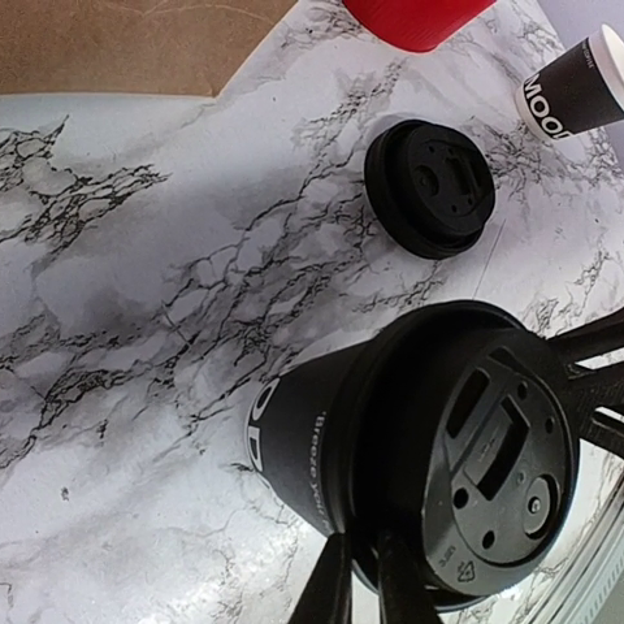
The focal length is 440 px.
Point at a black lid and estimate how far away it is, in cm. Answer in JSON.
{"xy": [428, 181], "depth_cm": 24.1}
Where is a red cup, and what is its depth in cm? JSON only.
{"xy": [411, 25], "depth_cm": 25.8}
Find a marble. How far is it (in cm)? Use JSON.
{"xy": [146, 254], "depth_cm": 17.3}
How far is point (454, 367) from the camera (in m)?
0.094
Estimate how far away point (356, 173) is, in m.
0.242
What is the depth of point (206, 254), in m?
0.188
